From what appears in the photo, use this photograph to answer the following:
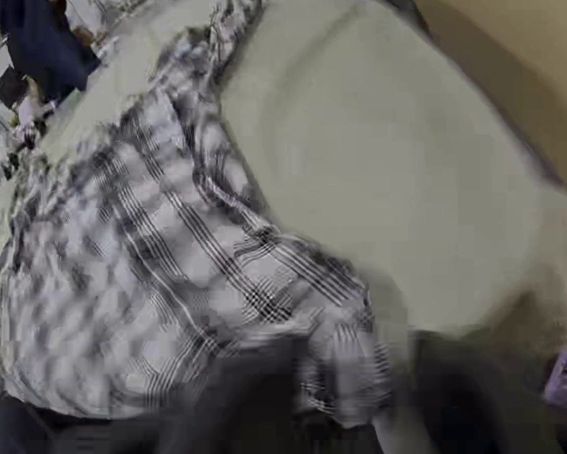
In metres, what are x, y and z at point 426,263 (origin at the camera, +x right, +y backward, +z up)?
(0.076, -0.144, -0.021)

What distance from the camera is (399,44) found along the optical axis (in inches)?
9.66

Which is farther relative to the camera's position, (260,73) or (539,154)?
(539,154)

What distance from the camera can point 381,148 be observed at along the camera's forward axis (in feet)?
0.623

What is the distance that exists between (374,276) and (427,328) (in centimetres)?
4.0

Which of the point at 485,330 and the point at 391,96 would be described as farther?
the point at 391,96

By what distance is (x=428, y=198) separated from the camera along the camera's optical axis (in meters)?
0.159

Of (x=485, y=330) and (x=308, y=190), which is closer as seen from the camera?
(x=485, y=330)

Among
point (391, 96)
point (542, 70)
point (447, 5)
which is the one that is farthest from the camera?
point (447, 5)

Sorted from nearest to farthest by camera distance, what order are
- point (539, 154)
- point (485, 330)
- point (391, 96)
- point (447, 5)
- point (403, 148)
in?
point (485, 330) < point (403, 148) < point (391, 96) < point (539, 154) < point (447, 5)

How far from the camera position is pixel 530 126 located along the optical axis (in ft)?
1.641

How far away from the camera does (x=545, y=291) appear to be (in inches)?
4.61

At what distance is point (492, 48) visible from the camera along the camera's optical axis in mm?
524

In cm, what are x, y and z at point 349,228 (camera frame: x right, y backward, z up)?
(3.9, -17.4, -0.1)

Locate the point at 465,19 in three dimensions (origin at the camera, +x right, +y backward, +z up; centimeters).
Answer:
(48.0, -57.5, 59.6)

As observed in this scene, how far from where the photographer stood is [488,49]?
545 mm

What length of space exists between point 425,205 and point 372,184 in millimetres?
38

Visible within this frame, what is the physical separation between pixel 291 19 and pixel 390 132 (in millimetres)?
327

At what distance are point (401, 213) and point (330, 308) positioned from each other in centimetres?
6.9

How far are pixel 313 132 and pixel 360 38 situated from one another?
15.9cm

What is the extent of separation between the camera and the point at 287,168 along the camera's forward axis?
21.7cm

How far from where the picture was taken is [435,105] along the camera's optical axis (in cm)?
18.7
